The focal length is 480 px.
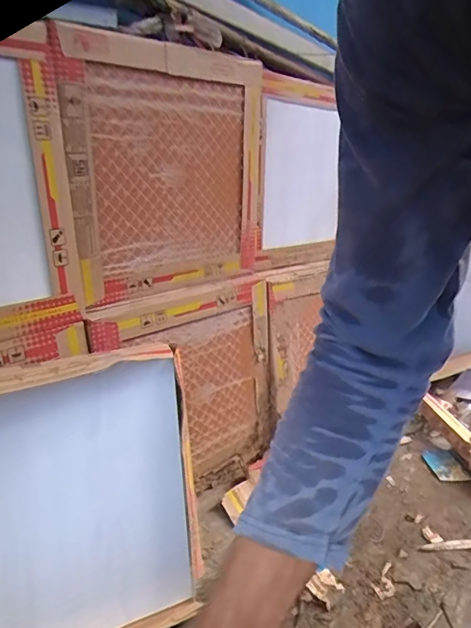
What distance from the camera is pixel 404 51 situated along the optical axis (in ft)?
0.800

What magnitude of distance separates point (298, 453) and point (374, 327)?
0.106 m

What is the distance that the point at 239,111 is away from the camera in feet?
3.697

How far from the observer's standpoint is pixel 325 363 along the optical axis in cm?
36.0

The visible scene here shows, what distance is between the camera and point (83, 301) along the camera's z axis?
95.3cm

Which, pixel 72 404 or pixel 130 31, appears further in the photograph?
pixel 130 31

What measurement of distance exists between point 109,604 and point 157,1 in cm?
132.0

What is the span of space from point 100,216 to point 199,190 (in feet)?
0.857

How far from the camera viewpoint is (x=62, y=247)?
0.895 meters

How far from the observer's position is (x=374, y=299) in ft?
1.062

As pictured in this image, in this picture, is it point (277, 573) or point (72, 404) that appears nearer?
point (277, 573)

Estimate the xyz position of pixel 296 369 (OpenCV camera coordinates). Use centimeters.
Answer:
(18.2, 16.6, 143.5)

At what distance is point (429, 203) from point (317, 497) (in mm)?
211

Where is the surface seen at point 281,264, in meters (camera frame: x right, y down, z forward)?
(0.138, -0.148, 1.437)

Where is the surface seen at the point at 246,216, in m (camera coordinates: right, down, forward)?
(0.029, -0.254, 1.245)

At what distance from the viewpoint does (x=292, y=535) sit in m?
0.331

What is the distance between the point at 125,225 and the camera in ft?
3.291

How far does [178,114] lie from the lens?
101.9 cm

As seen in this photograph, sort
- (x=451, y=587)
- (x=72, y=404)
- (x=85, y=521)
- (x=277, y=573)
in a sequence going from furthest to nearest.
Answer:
(x=451, y=587)
(x=85, y=521)
(x=72, y=404)
(x=277, y=573)

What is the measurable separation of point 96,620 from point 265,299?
2.699ft

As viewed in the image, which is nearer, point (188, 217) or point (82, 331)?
point (82, 331)

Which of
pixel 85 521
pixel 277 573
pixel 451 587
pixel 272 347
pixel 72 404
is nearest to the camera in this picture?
pixel 277 573

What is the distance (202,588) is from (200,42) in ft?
4.094
